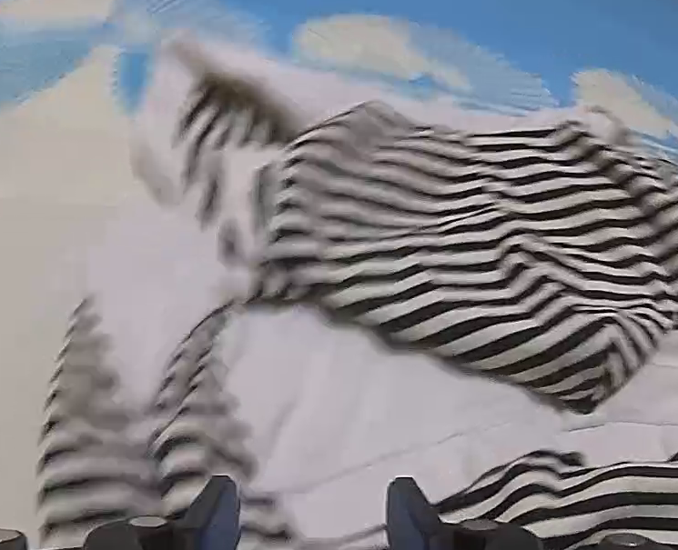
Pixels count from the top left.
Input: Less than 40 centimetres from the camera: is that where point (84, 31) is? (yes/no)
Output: No.
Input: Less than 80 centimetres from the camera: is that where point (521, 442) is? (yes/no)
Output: Yes.
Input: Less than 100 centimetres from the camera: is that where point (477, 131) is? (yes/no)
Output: Yes.
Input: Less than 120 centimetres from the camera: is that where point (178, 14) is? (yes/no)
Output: Yes.
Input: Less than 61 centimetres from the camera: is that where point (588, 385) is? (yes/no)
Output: Yes.
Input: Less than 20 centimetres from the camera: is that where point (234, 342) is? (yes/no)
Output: No.
